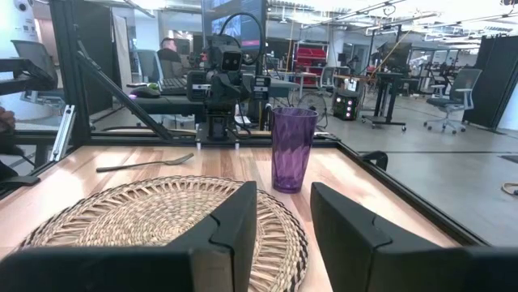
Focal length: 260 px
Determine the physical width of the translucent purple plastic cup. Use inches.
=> ~3 in
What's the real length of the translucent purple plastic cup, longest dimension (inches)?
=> ~7 in
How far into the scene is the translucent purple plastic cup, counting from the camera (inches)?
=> ~18 in
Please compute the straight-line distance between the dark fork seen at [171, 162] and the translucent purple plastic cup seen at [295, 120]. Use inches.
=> ~13 in
